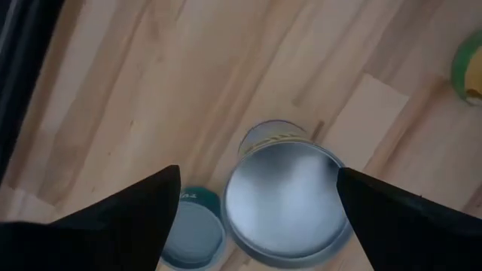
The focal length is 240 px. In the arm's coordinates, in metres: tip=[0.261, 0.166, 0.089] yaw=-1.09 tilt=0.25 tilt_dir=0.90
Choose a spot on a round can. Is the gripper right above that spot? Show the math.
Round can: pixel (194, 245)
Going straight down, the gripper lands at: (267, 146)
Error right in the picture ≈ -0.059 m
Error up in the picture ≈ -0.080 m
Picture right, in the arm's axes = (cos(yaw), sin(yaw)) = (cos(-1.09), sin(-1.09)) = (0.462, -0.887)
Picture up, in the arm's axes = (-sin(yaw), cos(yaw)) = (0.887, 0.462)
Move = error right × picture right + error up × picture up = -0.059 × (0.462, -0.887) + (-0.080) × (0.887, 0.462) = (-0.098, 0.015) m
Target = tip + move = (0.261, 0.166) + (-0.098, 0.015) = (0.163, 0.181) m
Distance to move = √((-0.098)² + 0.015²) = 0.099 m
Lined up (within 0.02 m)? 0.099 ≥ 0.02, so no
